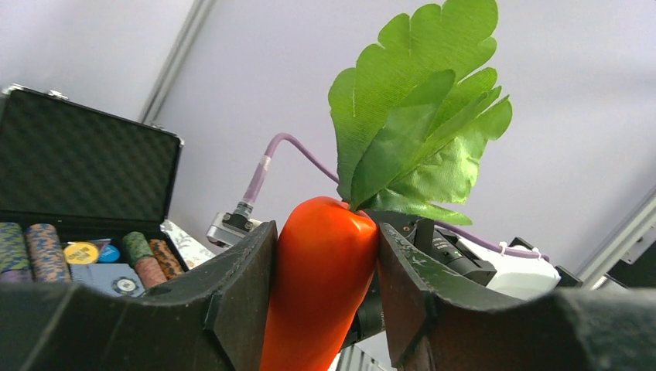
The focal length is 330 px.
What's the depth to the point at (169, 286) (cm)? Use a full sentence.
The distance from the camera to the point at (169, 286) is 7.8 centimetres.
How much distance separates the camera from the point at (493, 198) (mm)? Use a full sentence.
In this image, the depth of the point at (493, 198) is roughly 709 millimetres.
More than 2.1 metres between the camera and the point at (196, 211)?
no
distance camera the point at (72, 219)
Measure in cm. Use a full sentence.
The depth of the point at (72, 219) is 59.4 centimetres.
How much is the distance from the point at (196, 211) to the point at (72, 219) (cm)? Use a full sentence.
The direct distance between the point at (196, 211) and the point at (72, 219) works out to 29.2 centimetres.
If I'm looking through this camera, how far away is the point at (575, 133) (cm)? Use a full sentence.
Relative to the camera, the point at (575, 133) sits at a depth of 66.5 centimetres.
